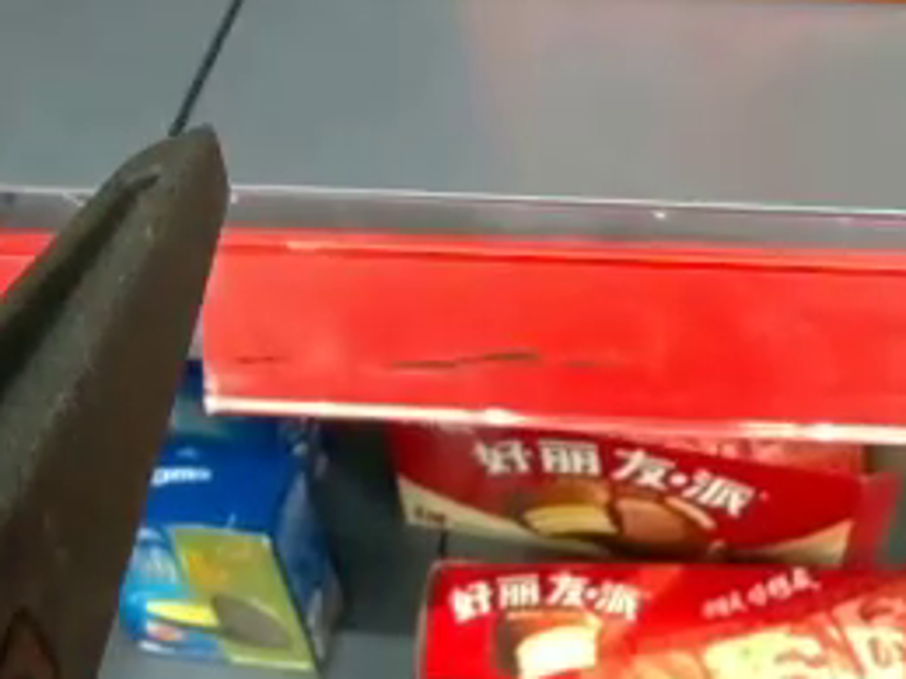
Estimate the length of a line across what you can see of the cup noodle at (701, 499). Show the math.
Real span ~ 24.9 cm
Endpoints: (401, 486), (894, 508)
Span in pixels = sqrt((894 - 401)**2 + (508 - 486)**2) = 493 px
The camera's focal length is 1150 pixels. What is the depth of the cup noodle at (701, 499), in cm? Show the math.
Distance from the camera = focal length * real span / span in pixels = 1150 * 24.9 / 493 = 58.1 cm
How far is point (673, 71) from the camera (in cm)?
26.8
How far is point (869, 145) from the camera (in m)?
0.247
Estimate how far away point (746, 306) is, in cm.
22.9
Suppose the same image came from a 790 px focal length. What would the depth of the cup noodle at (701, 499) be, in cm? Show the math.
Distance from the camera = focal length * real span / span in pixels = 790 * 24.9 / 493 = 39.9 cm
